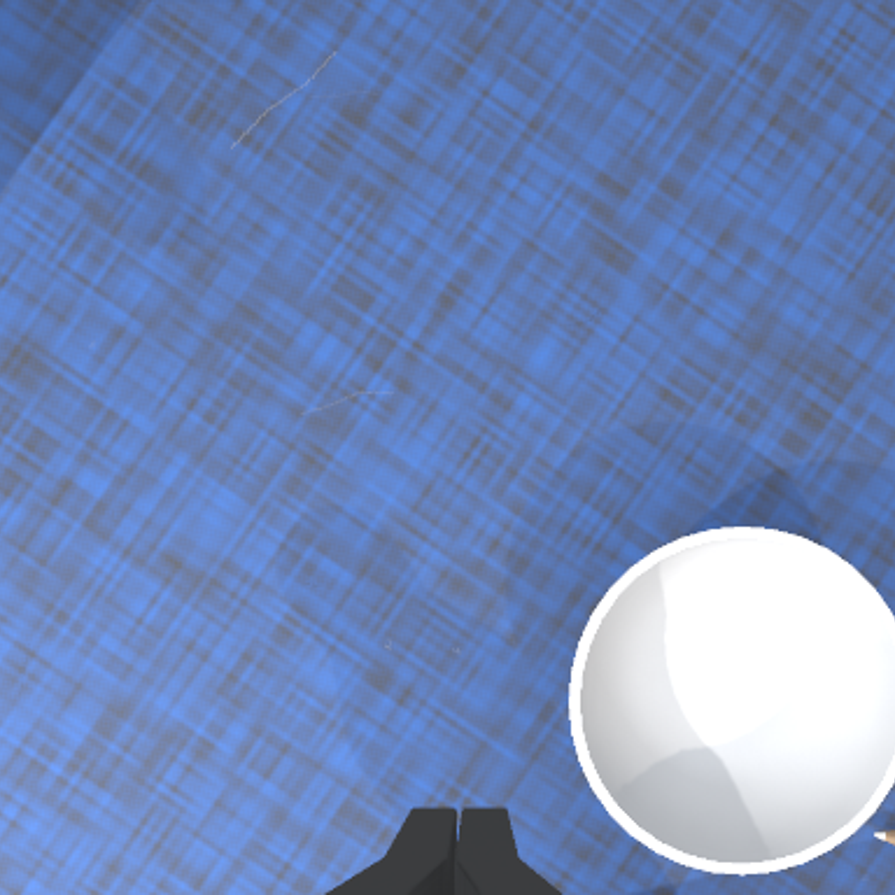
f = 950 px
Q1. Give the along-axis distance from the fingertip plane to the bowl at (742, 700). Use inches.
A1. 5.2 in

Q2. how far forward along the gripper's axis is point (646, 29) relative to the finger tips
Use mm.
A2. 140 mm

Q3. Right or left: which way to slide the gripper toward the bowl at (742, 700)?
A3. right

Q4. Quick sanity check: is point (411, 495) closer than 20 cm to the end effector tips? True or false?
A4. true

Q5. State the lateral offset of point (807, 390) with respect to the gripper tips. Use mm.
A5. right 98 mm

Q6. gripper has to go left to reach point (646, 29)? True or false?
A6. false

